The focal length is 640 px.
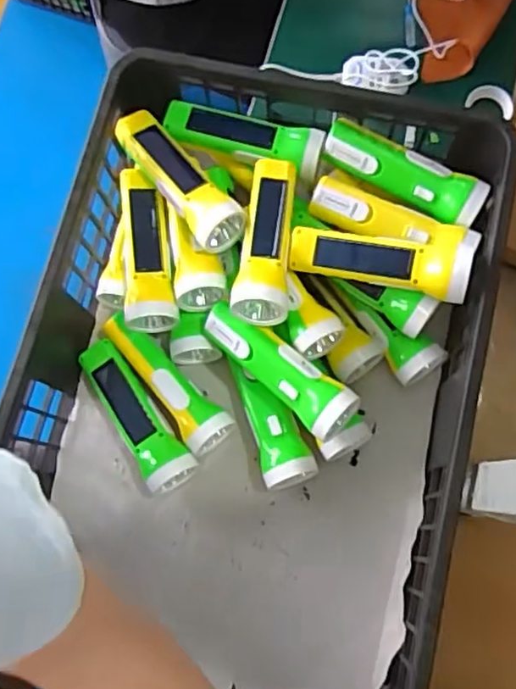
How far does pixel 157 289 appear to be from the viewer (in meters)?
0.63

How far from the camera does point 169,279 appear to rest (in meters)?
0.64

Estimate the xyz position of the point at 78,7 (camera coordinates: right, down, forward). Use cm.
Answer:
(-46.8, -87.9, 172.2)

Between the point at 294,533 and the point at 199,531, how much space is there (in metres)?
0.10

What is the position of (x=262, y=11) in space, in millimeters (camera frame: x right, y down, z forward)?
(8, -530, 1040)

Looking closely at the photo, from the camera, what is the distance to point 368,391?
0.67 m

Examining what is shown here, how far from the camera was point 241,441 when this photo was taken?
0.66 m

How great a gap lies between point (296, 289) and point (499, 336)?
0.23m

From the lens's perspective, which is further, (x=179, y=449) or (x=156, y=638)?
(x=179, y=449)

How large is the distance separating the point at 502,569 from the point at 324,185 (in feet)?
1.39

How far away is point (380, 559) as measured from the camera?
1.963 feet

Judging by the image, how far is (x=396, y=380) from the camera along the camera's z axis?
660mm

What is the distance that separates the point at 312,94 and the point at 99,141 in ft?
0.69

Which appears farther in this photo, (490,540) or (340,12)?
(340,12)

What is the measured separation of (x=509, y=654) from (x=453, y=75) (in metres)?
0.65

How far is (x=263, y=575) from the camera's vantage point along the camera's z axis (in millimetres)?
615

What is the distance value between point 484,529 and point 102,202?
51.3cm

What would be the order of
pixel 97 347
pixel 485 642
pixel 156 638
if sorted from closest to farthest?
1. pixel 156 638
2. pixel 485 642
3. pixel 97 347

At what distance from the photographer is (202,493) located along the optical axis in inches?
25.56

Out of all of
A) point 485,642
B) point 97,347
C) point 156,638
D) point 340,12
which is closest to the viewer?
point 156,638

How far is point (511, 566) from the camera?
617 mm

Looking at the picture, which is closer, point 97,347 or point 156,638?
point 156,638

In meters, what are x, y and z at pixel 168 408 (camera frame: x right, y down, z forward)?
(-0.088, 0.064, 0.633)
